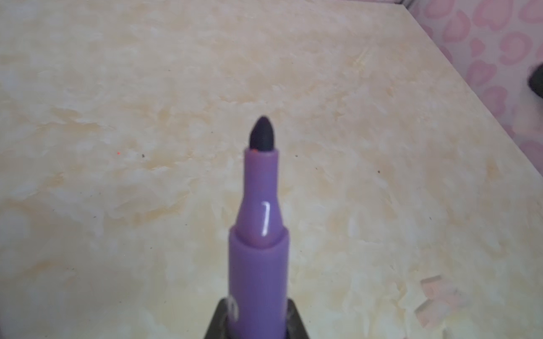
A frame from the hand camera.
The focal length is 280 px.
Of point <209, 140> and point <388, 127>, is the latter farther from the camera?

yes

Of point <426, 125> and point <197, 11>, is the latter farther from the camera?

no

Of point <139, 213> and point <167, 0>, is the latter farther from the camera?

yes

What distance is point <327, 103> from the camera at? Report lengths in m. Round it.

0.44 metres

